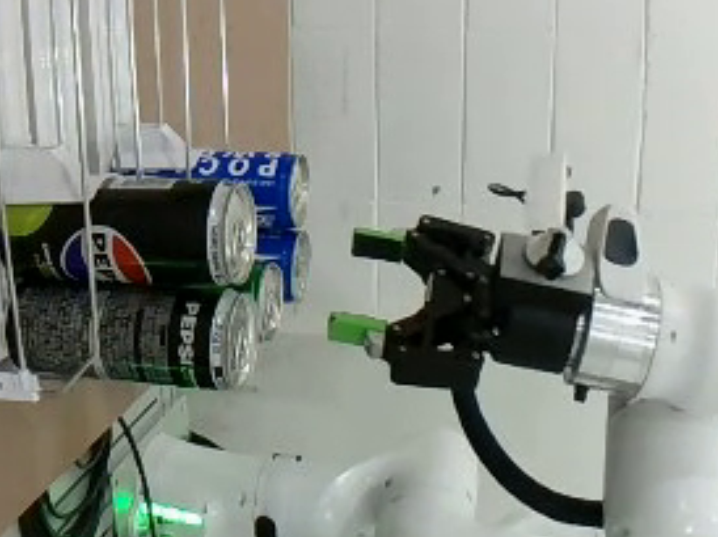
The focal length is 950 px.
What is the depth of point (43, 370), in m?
0.521
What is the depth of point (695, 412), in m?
0.645
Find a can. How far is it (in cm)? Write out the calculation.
Position in the image: (158, 229)
Edge pixels: (6, 230), (255, 230)
Apparent size = 255 - 6 = 249 px
True size ≈ 13.4 cm
Distance = focal length * true size / apparent size = 950 * 13.4 / 249 = 51.1 cm
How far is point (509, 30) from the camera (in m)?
1.802
